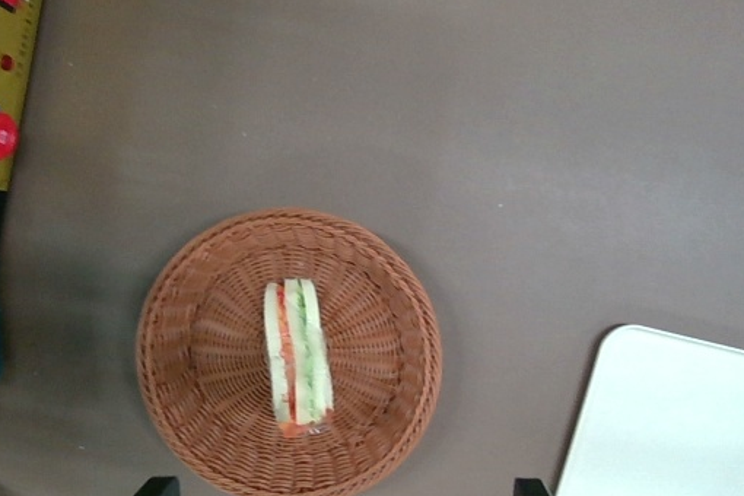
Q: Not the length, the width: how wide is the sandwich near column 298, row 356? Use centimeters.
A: ~5.0 centimeters
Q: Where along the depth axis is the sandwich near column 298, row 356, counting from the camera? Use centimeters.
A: ~50.7 centimeters
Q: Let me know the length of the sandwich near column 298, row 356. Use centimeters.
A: ~14.8 centimeters
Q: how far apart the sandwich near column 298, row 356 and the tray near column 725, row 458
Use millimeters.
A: ~482 millimeters
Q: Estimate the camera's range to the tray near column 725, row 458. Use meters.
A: ~0.620 meters
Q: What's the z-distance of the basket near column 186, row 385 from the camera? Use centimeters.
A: ~58.1 centimeters
